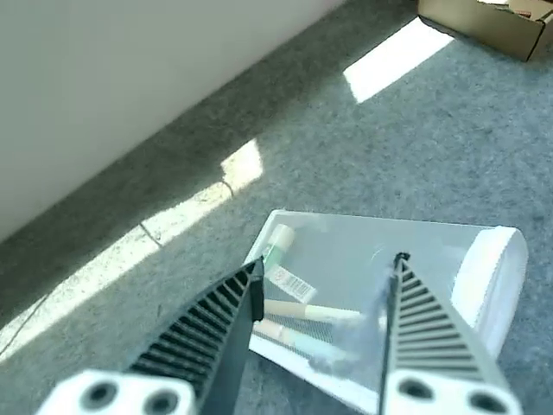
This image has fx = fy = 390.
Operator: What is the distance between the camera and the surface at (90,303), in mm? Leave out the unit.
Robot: 387
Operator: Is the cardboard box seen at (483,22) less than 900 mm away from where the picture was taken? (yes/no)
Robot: Yes
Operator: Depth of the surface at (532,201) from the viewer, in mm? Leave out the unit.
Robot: 350
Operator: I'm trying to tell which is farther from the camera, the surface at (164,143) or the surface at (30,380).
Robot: surface at (164,143)
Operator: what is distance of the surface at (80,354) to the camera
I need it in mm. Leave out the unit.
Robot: 363
